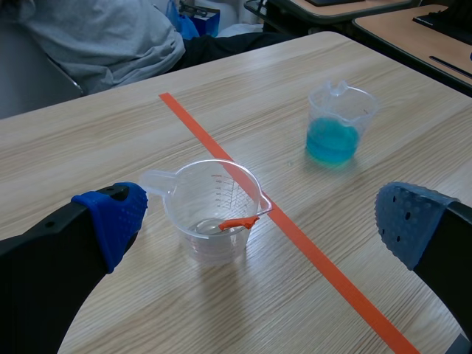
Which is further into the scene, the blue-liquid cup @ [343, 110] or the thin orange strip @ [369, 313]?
The blue-liquid cup

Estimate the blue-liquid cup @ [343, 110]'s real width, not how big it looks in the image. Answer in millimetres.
Approximately 81 millimetres

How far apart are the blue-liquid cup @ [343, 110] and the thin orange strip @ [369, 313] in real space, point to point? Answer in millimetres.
Approximately 291 millimetres

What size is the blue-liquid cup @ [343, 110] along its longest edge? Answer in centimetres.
Approximately 11.7 centimetres

